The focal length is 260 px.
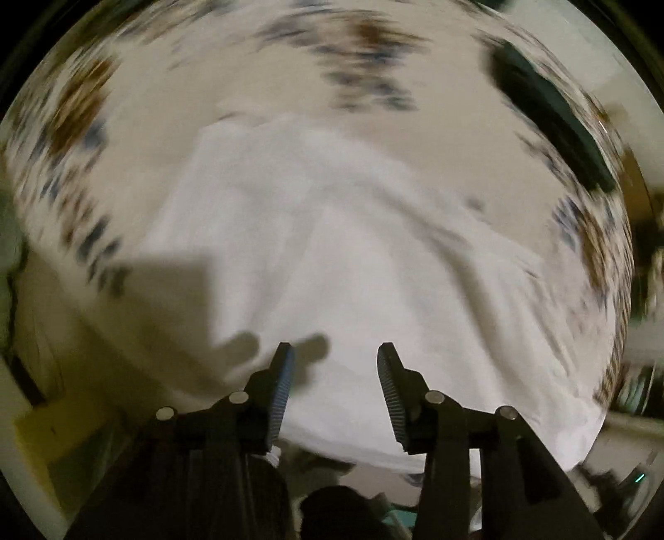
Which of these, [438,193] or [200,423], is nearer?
[200,423]

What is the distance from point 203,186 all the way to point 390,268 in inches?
6.13

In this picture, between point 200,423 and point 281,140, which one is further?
point 281,140

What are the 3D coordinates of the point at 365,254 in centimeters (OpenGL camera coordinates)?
(2.3, 2.0, -18.5)

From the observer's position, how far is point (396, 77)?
0.208m

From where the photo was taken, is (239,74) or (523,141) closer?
(239,74)

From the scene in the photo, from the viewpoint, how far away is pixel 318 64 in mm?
187

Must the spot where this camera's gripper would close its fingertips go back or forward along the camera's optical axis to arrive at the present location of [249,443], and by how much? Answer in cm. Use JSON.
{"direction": "back", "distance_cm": 7.0}

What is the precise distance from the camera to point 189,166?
16.1 cm

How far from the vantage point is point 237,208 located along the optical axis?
0.548ft

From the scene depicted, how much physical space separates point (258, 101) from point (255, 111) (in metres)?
0.014

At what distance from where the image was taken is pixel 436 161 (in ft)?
0.661

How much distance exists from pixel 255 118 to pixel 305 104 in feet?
0.150

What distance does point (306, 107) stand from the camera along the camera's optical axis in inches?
7.10

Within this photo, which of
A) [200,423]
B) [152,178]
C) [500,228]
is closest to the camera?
[200,423]

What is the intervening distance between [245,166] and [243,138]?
0.091 feet

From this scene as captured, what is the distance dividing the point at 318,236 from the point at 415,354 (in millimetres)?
119

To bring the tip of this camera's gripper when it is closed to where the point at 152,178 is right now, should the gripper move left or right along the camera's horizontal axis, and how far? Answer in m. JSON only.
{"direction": "left", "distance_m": 0.148}

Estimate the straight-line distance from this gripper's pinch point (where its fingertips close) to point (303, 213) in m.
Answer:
0.097

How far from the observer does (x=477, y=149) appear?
0.216 m

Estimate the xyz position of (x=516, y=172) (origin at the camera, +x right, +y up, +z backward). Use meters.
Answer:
(0.221, 0.132, -0.228)

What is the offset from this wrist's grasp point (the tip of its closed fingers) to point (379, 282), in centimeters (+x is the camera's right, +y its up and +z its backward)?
(3.4, 3.3, -5.6)

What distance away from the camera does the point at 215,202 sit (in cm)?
16.4

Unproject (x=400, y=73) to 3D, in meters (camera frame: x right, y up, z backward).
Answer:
(0.075, 0.238, -0.211)

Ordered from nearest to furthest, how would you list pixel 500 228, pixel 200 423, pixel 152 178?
pixel 200 423 → pixel 152 178 → pixel 500 228

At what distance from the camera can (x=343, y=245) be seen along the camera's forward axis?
0.596 ft

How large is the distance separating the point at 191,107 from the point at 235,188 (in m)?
0.105
